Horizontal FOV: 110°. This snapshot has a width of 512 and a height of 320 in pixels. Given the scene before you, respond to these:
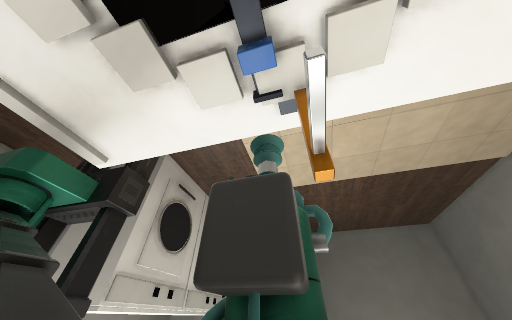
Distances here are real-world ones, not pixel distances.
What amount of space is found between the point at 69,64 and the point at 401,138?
84.02 inches

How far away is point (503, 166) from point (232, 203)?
314.9 centimetres

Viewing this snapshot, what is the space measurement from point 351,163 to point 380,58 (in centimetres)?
184.5

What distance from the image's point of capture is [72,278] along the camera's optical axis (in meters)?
0.58

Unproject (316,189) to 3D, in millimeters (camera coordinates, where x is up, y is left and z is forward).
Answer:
(-383, -786, 2376)

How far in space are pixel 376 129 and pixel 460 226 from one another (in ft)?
7.80

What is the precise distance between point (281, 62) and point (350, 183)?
7.582 feet

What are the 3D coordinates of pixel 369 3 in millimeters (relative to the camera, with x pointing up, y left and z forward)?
(210, -152, 245)

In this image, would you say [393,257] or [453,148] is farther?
[393,257]

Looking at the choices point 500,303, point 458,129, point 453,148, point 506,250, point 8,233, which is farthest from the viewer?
point 500,303

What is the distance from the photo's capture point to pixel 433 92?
0.36 m

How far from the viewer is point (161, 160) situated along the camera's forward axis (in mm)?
1800

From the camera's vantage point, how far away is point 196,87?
0.34 meters

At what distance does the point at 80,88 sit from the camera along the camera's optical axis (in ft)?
1.18

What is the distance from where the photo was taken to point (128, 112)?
15.85 inches

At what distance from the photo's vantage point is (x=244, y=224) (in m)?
0.06

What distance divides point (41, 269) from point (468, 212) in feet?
12.41

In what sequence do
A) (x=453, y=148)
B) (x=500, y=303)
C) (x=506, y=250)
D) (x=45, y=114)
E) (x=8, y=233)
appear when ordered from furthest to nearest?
1. (x=500, y=303)
2. (x=506, y=250)
3. (x=453, y=148)
4. (x=45, y=114)
5. (x=8, y=233)

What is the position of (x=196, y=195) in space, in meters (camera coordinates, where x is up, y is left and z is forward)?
(-0.435, 0.730, 2.243)

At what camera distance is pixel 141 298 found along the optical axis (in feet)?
4.29

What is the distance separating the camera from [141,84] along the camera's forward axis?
0.33 meters

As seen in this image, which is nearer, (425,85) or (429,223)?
(425,85)
